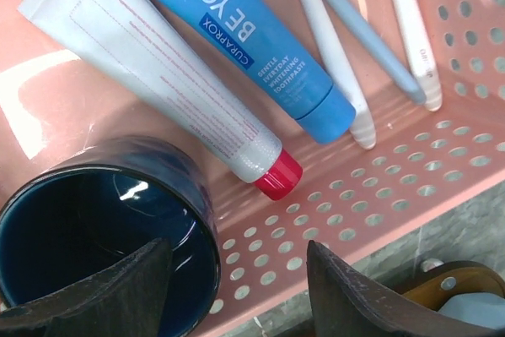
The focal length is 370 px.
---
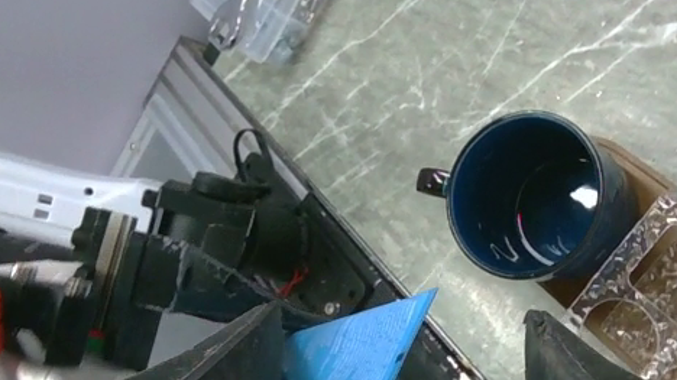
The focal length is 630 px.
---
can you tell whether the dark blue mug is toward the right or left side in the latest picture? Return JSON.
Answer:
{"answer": "right"}
